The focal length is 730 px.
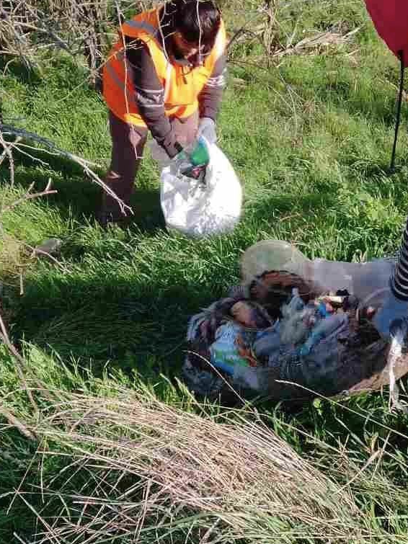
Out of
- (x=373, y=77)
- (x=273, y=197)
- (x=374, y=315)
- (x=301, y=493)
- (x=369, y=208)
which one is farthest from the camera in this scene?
(x=373, y=77)

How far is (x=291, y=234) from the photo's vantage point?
375 cm

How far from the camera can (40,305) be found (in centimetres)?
371

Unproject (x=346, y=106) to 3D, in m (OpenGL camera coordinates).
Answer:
(0.99, 1.13, -5.10)

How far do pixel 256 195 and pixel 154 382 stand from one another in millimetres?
1832

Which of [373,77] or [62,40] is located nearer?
[62,40]

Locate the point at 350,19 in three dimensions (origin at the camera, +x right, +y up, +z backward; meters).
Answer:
(1.16, 1.98, -5.89)

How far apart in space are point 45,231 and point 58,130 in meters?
0.97

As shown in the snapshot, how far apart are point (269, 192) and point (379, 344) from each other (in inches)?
83.2

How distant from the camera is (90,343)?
3.23 m

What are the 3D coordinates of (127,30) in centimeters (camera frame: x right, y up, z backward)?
(-37, 117, -370)

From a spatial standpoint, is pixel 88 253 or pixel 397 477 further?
pixel 88 253

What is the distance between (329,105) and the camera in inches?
201

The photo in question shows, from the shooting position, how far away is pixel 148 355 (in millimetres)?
3109

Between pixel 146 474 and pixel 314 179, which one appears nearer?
pixel 146 474

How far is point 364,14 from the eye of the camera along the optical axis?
593 centimetres

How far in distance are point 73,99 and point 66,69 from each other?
41 cm

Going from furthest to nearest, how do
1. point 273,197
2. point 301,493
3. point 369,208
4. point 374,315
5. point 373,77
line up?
point 373,77 > point 273,197 > point 369,208 > point 374,315 > point 301,493

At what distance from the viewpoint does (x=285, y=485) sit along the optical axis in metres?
2.04

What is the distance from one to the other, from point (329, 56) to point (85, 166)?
4121mm

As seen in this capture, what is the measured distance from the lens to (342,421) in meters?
2.47

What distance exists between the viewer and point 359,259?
3344 millimetres

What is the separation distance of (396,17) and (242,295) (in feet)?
4.86
